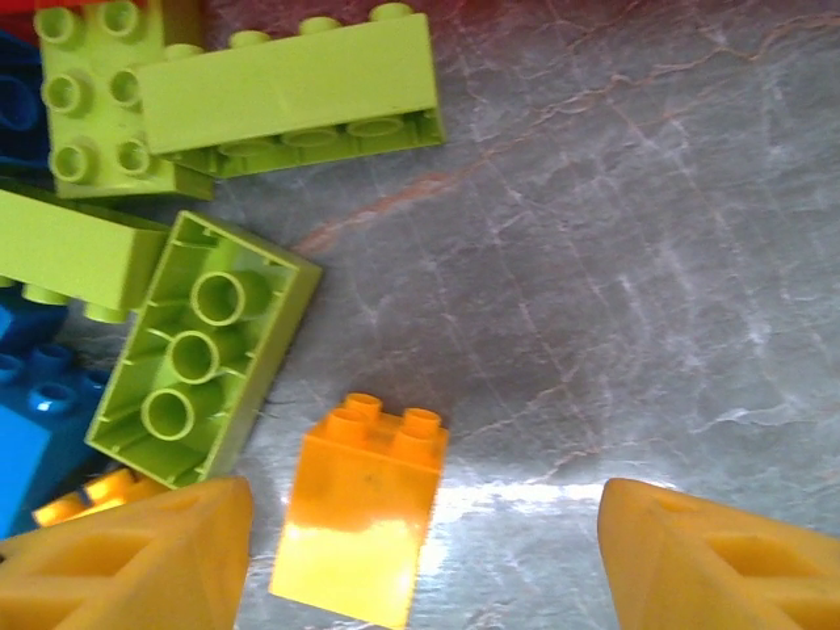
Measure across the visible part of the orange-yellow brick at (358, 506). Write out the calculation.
Actual span ≈ 3.1 cm
Edge pixels: (293, 491), (428, 523)
Apparent span = sqrt((428 - 293)^2 + (523 - 491)^2) = 139 px
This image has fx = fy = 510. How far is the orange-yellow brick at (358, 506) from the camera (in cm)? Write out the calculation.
Distance = focal length * actual span / apparent span = 510 * 3.1 / 139 = 11.4 cm
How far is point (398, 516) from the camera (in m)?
0.111
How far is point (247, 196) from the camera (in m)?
0.142
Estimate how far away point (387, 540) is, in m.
0.112
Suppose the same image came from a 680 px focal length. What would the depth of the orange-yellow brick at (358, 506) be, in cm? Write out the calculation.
Distance = focal length * actual span / apparent span = 680 * 3.1 / 139 = 15.2 cm
